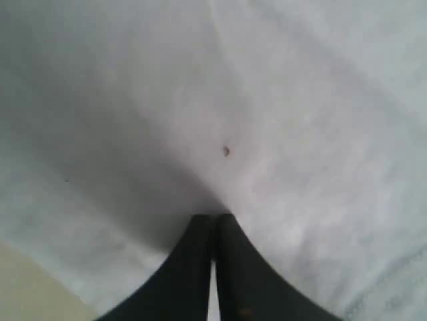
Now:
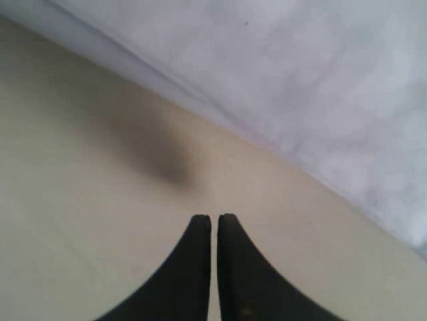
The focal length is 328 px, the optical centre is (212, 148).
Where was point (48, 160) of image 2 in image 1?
out of view
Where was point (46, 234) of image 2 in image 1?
out of view
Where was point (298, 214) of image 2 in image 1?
hidden
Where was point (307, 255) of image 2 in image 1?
hidden
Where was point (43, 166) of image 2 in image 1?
out of view
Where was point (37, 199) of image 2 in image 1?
out of view
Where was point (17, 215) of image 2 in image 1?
out of view
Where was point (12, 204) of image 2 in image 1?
out of view
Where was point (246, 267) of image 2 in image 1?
on the gripper
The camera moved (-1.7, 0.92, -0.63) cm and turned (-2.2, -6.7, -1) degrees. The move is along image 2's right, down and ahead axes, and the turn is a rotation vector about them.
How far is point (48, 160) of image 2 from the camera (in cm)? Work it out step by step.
Match in image 1: out of view, so can't triangulate
Depth ≈ 16.8 cm
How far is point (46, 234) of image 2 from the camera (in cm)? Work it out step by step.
Match in image 1: out of view, so can't triangulate
Depth ≈ 17.8 cm
